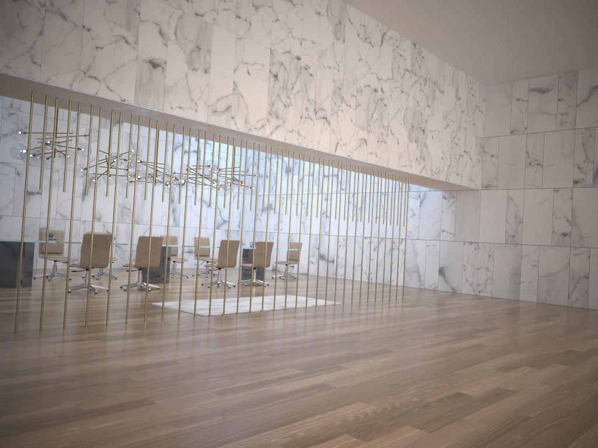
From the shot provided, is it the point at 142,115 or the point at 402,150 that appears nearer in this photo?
the point at 142,115

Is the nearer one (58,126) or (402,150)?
(402,150)

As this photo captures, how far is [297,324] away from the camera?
667 cm

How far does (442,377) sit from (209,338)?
2.42m

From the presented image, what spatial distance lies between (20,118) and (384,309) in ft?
31.8

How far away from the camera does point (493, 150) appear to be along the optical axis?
1216 centimetres

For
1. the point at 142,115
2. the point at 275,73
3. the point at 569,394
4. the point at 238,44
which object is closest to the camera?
the point at 569,394

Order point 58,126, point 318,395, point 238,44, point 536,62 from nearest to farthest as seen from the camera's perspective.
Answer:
point 318,395 < point 238,44 < point 536,62 < point 58,126

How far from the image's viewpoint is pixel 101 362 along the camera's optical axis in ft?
14.0

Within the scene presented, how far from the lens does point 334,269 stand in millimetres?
15233

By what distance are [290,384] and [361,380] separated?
61 cm

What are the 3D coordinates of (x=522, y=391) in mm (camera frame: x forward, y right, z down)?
(4116, 1775, 1330)

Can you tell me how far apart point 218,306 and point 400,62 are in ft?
18.4

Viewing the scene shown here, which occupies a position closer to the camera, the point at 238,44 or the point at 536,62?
the point at 238,44

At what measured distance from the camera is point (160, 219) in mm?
15134

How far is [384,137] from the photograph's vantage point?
368 inches

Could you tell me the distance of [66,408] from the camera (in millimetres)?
3159

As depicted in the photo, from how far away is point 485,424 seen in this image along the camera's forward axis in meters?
3.29

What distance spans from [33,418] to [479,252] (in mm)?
10949

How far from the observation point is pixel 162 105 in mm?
6033

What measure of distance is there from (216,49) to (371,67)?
3.37 metres

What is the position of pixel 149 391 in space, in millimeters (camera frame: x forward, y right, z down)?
(3580, -1035, 1157)

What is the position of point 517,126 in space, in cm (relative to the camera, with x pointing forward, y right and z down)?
(1181, 498, -222)
